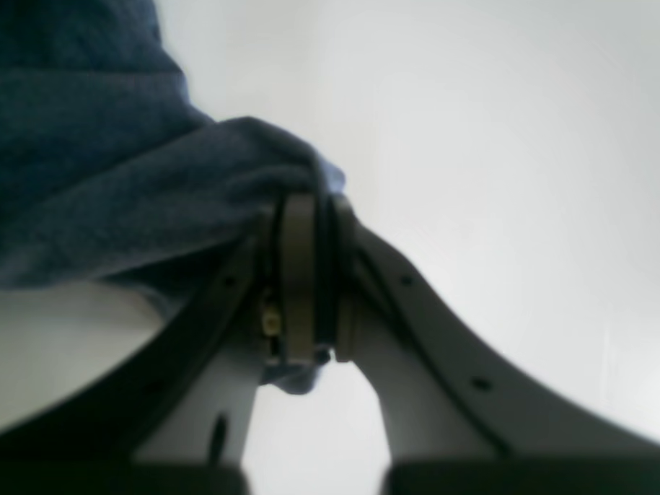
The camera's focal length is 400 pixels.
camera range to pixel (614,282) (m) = 0.25
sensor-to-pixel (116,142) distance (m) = 0.13
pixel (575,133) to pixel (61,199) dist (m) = 0.26
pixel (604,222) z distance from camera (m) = 0.24
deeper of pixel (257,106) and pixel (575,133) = pixel (575,133)
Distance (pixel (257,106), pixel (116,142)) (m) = 0.06
